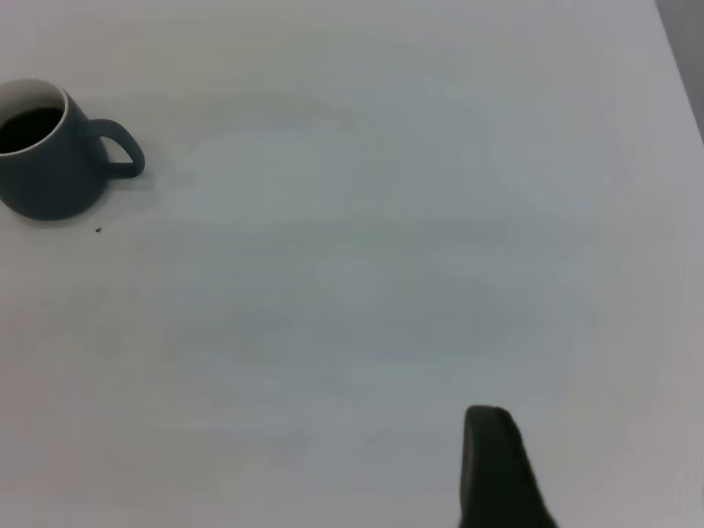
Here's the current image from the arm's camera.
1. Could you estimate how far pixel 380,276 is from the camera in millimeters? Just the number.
542
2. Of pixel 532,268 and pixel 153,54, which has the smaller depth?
pixel 532,268
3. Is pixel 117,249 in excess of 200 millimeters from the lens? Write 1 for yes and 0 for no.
1
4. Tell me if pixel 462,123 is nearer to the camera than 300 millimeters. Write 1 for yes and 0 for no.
0
